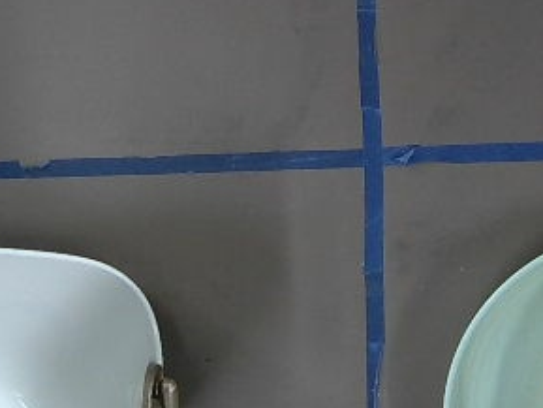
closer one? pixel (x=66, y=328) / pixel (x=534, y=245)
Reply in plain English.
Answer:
That would be pixel (x=66, y=328).
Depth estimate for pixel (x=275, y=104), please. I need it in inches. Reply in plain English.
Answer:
Roughly 18.0 in.
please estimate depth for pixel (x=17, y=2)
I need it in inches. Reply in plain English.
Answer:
17.9 in or so.
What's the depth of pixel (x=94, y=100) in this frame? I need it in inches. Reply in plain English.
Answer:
18.2 in, roughly.
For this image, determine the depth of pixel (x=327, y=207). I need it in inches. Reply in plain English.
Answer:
18.3 in, roughly.
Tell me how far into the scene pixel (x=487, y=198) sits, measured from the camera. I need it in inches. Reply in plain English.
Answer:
About 18.1 in from the camera.
